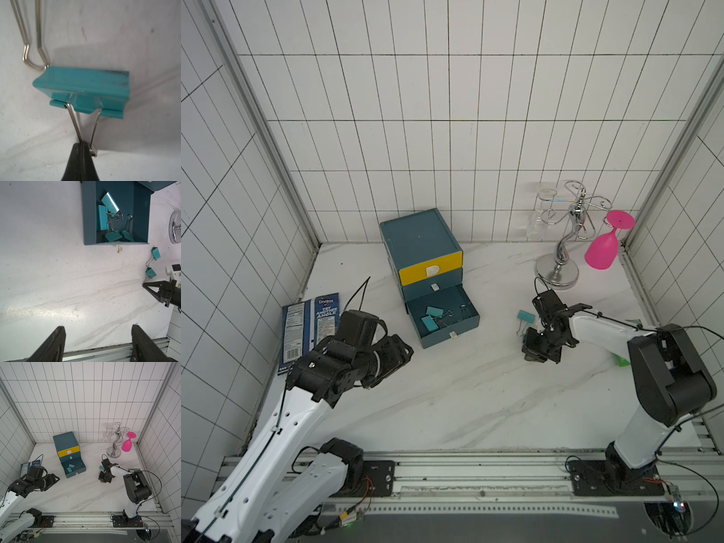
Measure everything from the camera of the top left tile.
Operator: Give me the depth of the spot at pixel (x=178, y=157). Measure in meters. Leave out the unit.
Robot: 0.075
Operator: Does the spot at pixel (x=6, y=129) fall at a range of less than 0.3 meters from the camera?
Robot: yes
